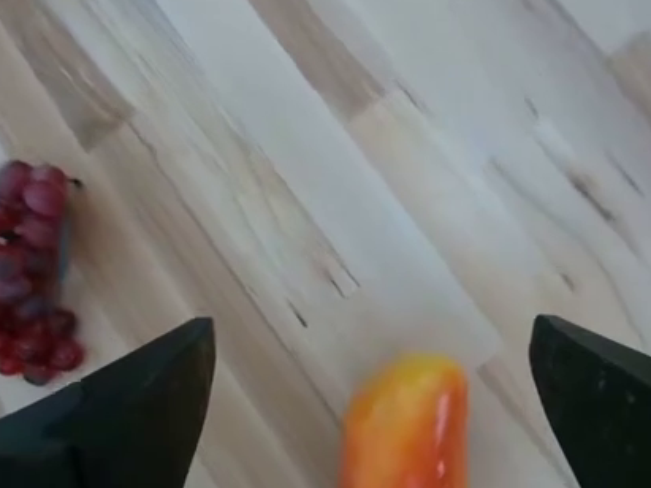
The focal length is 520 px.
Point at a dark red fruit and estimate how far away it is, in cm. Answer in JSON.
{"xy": [10, 179], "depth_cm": 26.9}
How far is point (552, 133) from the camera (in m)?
0.27
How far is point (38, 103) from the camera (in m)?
0.32
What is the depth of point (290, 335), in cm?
28.7
